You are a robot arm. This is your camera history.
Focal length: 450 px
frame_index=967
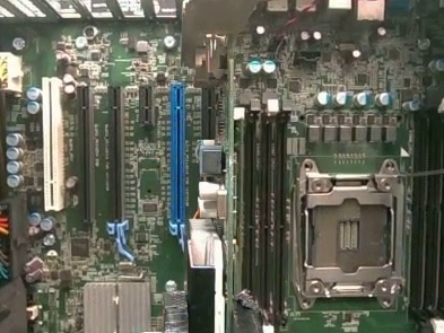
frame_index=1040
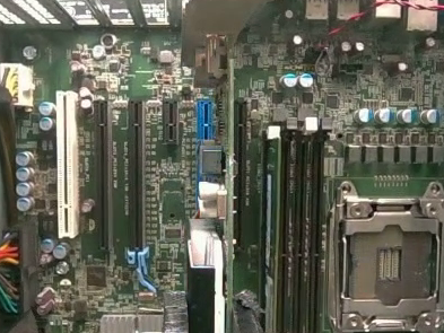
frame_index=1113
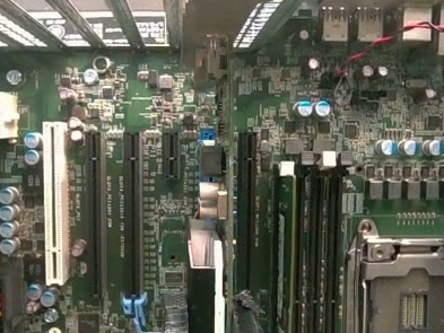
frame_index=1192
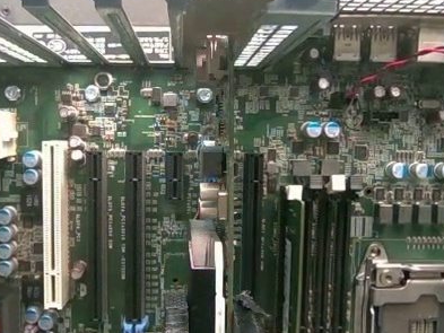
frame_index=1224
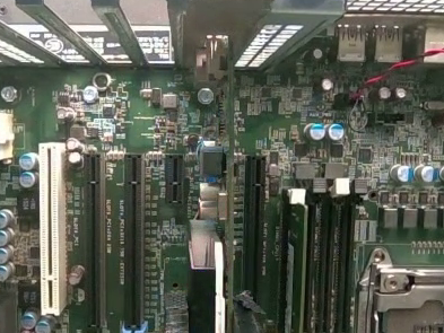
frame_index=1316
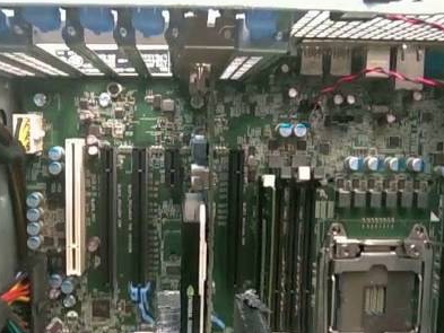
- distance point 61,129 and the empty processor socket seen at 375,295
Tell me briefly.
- roughly 0.233 m
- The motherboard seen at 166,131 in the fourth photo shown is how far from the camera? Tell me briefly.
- 0.232 m from the camera.
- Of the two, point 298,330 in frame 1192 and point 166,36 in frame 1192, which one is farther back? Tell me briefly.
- The more distant is point 298,330 in frame 1192.
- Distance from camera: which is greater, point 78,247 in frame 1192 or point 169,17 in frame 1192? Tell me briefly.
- That would be point 78,247 in frame 1192.
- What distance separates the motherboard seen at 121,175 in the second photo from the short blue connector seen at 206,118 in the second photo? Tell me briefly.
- ~0.062 m
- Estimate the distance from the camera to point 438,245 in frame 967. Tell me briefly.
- Estimated at 0.314 m.
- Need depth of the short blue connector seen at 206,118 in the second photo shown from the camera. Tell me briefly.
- 0.264 m.
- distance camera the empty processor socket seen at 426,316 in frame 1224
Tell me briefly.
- About 0.242 m.
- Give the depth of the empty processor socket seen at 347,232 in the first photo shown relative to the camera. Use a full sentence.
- The camera is 0.308 m from the empty processor socket seen at 347,232 in the first photo shown.
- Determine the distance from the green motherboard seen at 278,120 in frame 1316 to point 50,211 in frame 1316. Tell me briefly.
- It's about 0.159 m.
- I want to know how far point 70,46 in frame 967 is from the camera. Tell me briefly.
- It's about 0.288 m away.
